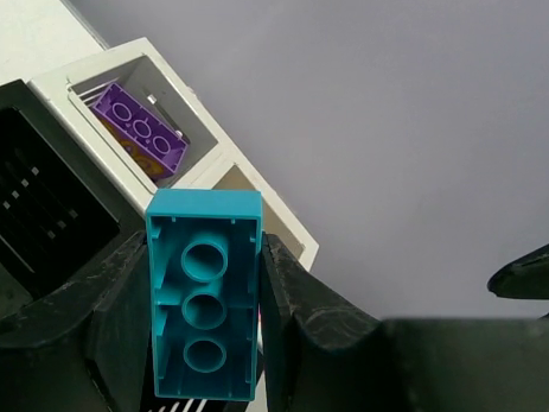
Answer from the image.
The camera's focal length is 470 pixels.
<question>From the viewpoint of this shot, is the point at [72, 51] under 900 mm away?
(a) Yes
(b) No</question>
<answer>a</answer>
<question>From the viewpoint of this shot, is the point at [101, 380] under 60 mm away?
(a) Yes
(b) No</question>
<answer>b</answer>
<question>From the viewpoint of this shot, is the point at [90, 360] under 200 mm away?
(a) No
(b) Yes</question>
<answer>b</answer>
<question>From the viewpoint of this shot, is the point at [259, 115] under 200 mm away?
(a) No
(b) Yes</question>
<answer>a</answer>
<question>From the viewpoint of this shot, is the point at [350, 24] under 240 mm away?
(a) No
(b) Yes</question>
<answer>a</answer>
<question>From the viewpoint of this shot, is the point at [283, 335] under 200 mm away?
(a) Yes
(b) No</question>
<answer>a</answer>
